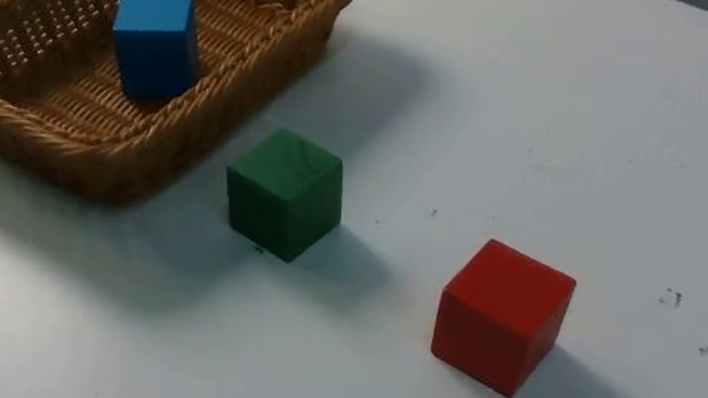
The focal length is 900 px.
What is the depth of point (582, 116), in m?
0.631
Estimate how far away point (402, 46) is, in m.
0.694
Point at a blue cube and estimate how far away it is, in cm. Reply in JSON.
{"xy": [155, 43], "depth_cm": 60.6}
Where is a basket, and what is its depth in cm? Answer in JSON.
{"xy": [57, 141], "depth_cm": 52.0}
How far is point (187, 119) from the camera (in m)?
0.542
